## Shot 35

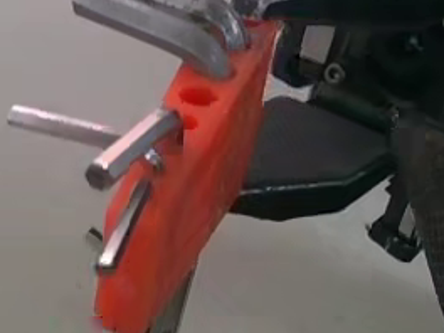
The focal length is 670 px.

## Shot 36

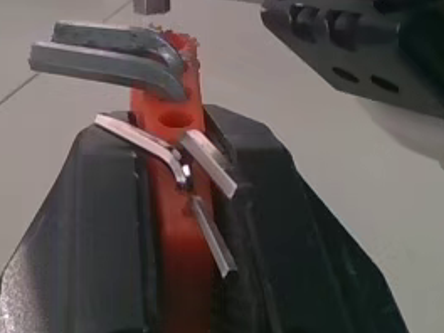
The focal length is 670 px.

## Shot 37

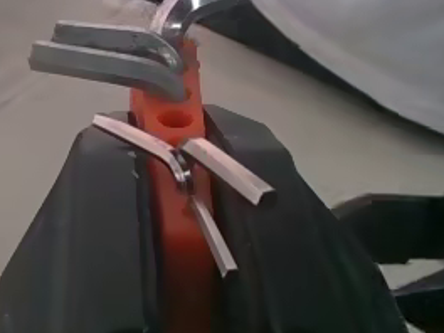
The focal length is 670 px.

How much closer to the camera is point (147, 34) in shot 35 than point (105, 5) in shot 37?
581mm.
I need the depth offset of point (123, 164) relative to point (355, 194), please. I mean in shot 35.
-63mm.
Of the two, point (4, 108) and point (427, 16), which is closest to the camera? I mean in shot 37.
Point (4, 108).
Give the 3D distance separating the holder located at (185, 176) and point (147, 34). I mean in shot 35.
23mm.
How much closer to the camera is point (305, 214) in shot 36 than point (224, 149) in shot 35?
35mm.
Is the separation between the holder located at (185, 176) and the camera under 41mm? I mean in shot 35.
Nope.
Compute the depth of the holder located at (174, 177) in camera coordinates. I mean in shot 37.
78mm.
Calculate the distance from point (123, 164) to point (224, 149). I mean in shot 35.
27mm.
